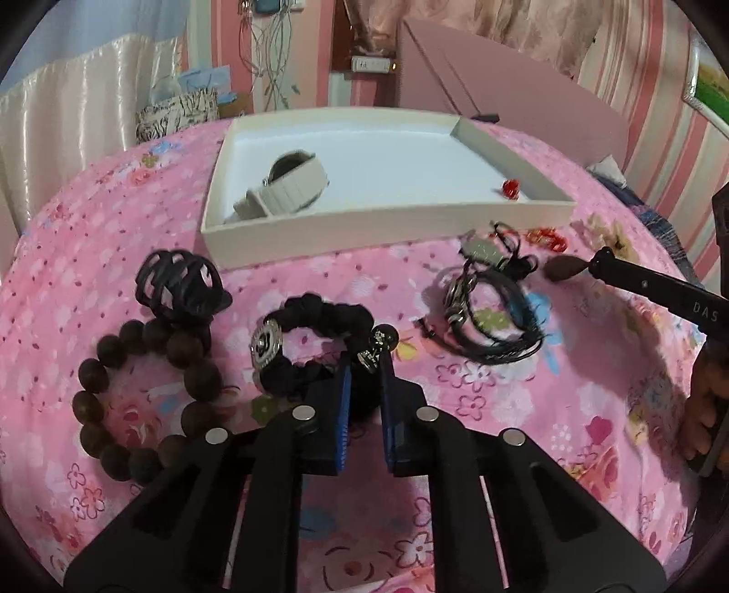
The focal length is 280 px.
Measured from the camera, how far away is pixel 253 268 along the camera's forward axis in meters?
0.165

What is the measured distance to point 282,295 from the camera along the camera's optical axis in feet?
0.505

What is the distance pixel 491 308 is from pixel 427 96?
3.359ft

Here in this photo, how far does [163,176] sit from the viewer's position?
23.5cm

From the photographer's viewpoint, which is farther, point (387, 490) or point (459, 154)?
point (459, 154)

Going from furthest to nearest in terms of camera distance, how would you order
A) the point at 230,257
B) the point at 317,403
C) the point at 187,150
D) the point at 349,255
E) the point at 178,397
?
1. the point at 187,150
2. the point at 349,255
3. the point at 230,257
4. the point at 178,397
5. the point at 317,403

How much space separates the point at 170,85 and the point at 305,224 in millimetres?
1020

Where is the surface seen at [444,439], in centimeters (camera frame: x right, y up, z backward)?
(2.1, -3.9, -6.5)

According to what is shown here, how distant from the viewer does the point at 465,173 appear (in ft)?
0.936

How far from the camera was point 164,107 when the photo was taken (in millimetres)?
432

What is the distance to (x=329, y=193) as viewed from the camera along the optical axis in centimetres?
22.5

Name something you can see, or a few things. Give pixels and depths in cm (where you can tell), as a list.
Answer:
- white watch band (291,191)
- black braided bracelet (315,346)
- white tray (387,227): 17.6 cm
- brown wooden bead bracelet (137,392)
- small red knot charm (510,187): 25.3 cm
- pink floral bedspread (524,410): 11.8 cm

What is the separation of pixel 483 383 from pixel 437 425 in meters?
0.071

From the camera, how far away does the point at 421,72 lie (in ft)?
2.575

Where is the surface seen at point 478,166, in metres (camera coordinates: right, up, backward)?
(0.143, 0.156, -0.307)

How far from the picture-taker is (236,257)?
0.157 m

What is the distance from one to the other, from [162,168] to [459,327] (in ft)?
1.134
